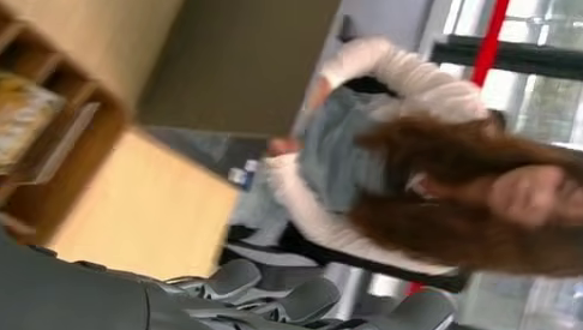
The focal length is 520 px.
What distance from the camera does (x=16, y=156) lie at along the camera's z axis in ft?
1.045

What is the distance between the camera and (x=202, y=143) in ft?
2.013

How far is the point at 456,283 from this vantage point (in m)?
1.229

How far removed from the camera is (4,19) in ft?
1.058

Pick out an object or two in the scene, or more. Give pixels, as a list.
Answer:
- yellowish card (5,117)
